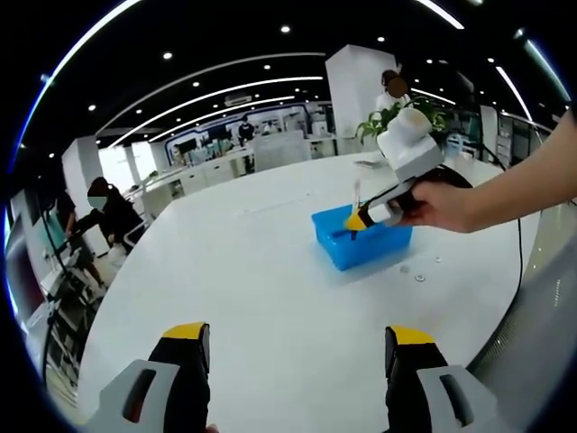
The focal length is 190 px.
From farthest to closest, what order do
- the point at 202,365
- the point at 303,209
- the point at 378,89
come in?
the point at 378,89
the point at 303,209
the point at 202,365

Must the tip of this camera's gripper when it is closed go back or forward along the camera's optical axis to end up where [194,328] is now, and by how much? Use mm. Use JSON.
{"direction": "back", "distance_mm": 30}

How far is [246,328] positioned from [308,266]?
0.482 feet

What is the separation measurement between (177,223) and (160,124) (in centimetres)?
527.0

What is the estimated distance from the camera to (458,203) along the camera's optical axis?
0.498 ft

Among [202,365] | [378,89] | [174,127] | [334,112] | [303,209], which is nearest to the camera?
[202,365]

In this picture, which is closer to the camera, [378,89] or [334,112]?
[378,89]

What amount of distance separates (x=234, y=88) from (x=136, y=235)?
389.6 centimetres

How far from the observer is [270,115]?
4366 mm

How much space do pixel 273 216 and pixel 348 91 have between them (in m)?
3.081

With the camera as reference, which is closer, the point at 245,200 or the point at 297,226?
the point at 297,226

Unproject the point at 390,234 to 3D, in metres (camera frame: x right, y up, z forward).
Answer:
(0.151, 0.000, 0.285)

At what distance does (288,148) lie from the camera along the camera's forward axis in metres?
1.565

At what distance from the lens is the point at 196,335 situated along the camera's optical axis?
3.17 inches

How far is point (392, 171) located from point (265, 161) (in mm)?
1136

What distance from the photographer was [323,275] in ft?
0.979

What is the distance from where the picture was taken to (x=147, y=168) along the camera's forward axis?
3.714 metres

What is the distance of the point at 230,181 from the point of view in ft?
3.224

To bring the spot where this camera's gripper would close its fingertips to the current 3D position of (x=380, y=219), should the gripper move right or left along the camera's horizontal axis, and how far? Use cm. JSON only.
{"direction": "right", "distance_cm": 10.4}

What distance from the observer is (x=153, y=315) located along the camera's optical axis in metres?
0.256

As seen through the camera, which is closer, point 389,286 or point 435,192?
point 435,192

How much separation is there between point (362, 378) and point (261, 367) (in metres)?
0.115

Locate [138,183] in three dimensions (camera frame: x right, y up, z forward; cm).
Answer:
(-401.9, 127.3, 341.0)

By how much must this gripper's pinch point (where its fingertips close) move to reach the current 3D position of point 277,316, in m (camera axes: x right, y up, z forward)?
(-0.032, -0.055, 0.130)

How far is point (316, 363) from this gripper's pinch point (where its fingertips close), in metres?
0.109

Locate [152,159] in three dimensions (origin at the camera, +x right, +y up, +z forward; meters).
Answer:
(-4.056, 2.092, 3.861)

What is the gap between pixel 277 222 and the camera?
47.8 centimetres
